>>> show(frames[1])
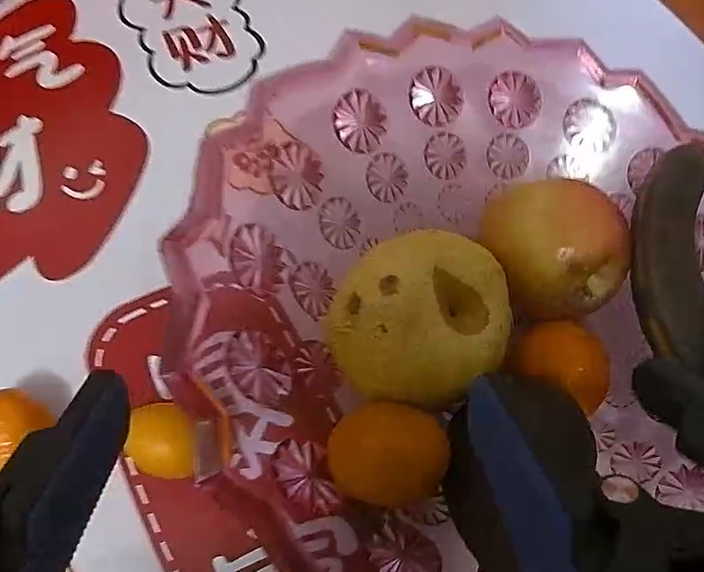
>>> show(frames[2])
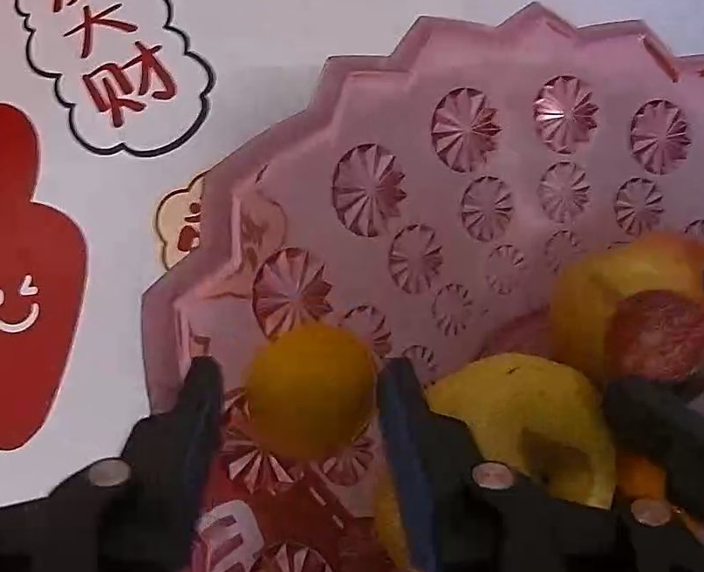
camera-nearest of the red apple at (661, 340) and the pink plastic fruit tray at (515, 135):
red apple
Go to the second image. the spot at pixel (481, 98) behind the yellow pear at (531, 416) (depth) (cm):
4.9
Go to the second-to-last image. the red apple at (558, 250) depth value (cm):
19.7
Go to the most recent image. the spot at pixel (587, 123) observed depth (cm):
18.4
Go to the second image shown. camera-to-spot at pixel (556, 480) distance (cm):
12.3
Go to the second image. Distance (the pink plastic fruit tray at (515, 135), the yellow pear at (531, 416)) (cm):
10.4
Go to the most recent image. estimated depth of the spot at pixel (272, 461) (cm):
13.8
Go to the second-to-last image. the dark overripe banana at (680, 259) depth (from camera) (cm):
19.5
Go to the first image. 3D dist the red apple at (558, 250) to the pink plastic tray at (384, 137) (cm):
9.8
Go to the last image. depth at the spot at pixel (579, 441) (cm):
12.6
